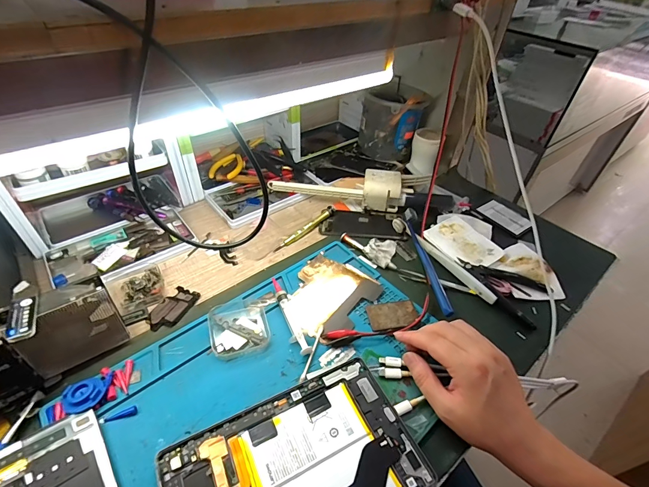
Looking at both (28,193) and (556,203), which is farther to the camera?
(556,203)

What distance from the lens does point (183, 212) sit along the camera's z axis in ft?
1.816

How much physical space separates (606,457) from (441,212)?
0.879 meters

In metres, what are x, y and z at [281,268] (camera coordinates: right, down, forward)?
(-0.060, 0.035, 0.466)

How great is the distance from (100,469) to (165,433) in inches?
2.03

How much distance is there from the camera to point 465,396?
11.88 inches

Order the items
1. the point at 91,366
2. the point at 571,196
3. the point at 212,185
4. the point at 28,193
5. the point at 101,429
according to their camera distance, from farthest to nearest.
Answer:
the point at 571,196, the point at 212,185, the point at 28,193, the point at 91,366, the point at 101,429

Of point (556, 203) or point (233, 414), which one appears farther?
point (556, 203)

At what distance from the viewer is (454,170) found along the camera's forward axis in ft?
2.163

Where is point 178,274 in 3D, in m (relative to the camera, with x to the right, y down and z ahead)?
(-0.197, 0.042, 0.455)

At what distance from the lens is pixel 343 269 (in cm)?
45.9

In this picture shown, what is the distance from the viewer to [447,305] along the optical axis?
41.0cm

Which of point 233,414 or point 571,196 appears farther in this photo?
point 571,196

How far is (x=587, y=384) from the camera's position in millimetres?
1200

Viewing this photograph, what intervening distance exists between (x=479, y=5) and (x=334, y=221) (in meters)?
0.330

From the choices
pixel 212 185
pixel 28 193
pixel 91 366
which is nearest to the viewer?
pixel 91 366

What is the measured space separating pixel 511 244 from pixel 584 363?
3.375 ft

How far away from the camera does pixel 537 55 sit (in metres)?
1.037

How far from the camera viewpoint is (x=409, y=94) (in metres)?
0.685

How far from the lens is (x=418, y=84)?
0.660 metres

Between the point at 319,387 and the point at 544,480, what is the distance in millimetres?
205

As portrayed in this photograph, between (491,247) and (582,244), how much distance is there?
178mm

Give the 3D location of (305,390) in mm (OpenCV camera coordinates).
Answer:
(-19, 147, 338)
